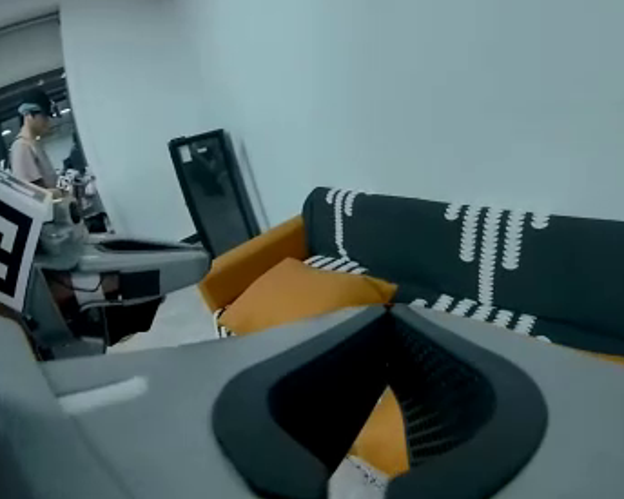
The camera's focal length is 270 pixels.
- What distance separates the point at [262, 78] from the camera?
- 130.9 cm
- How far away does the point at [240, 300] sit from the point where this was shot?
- 99.3 cm
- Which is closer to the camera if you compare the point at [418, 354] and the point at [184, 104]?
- The point at [418, 354]
